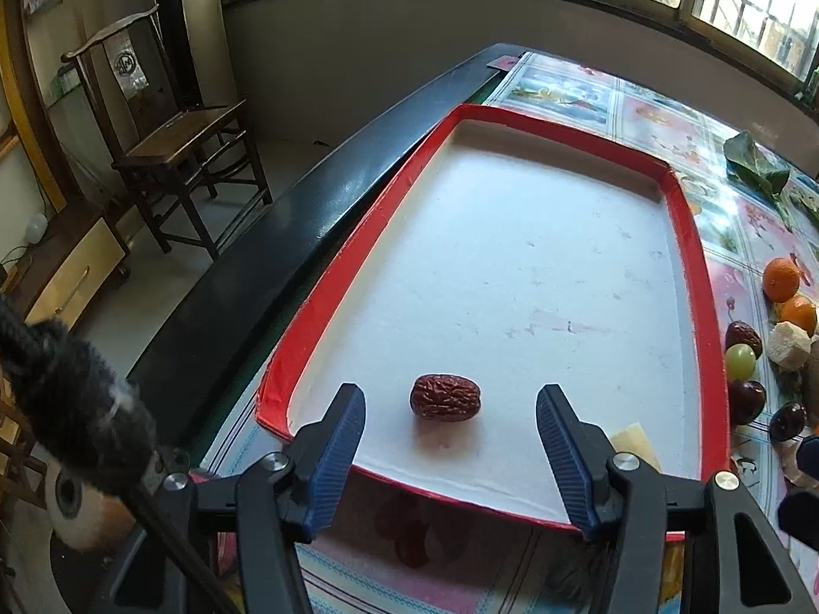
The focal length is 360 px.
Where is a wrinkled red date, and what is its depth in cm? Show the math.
Pixel: (446, 398)
Endpoints: (410, 398), (480, 398)
Size in pixels = 480 - 410 = 70 px
Real size ≈ 2.8 cm
Depth = focal length × real size / size in pixels = 360 × 2.8 / 70 = 14.4 cm
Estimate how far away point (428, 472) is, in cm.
13.6
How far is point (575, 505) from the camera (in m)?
0.072
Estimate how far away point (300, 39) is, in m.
1.152
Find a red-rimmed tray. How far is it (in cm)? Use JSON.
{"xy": [688, 228], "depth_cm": 21.5}
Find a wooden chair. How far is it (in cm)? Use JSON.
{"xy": [178, 134], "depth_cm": 85.5}
